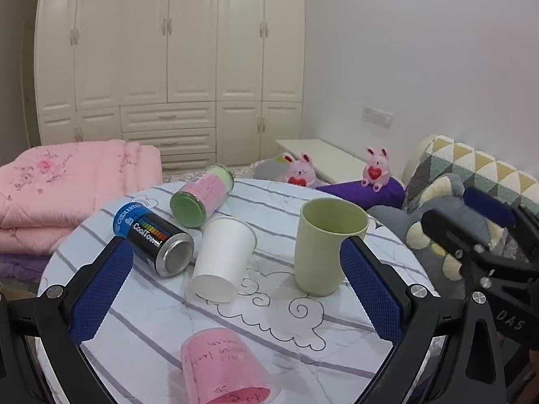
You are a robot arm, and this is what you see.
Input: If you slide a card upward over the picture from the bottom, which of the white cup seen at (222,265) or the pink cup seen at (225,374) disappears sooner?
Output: the pink cup
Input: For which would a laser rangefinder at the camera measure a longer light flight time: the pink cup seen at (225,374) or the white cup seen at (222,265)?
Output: the white cup
